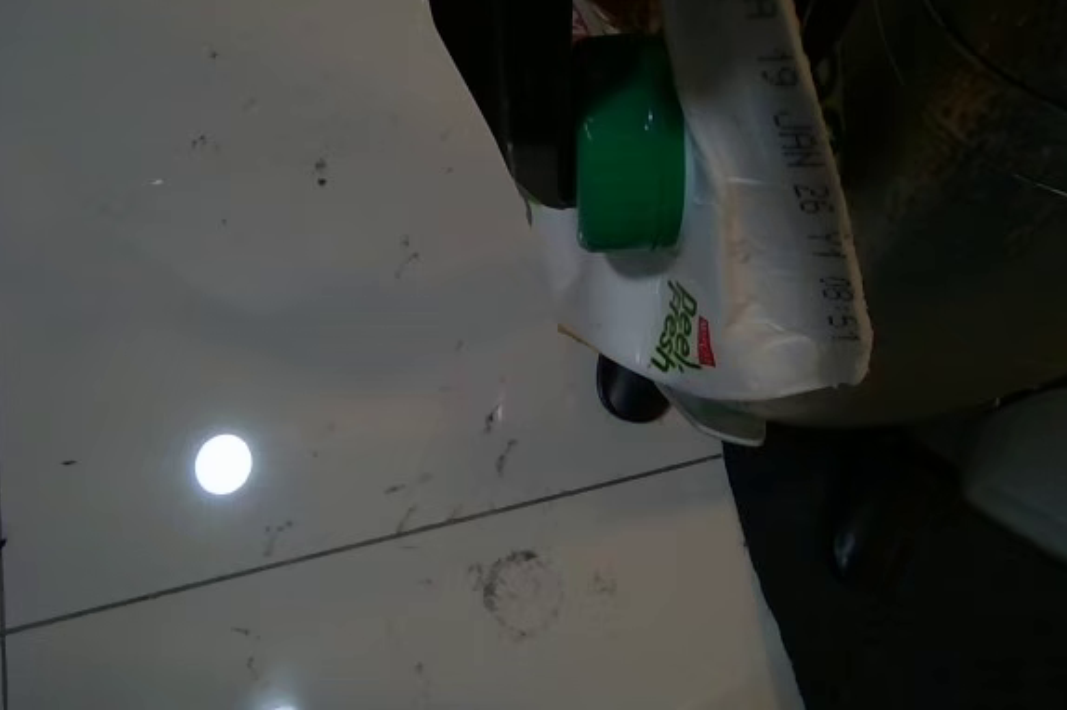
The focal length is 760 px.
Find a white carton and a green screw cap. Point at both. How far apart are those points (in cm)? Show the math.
White carton: pixel (744, 244), depth ~ 8.5 cm
Green screw cap: pixel (625, 171), depth ~ 8.4 cm
Difference in the image plane ~ 1.6 cm
Depth difference = 8.5 - 8.4 = 0.1 cm
Distance = sqrt(difference in the image plane**2 + depth difference**2) = sqrt(1.6**2 + 0.1**2) = 1.6 cm
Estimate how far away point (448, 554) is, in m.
0.57
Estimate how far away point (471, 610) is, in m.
0.56
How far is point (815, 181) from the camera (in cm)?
7.8
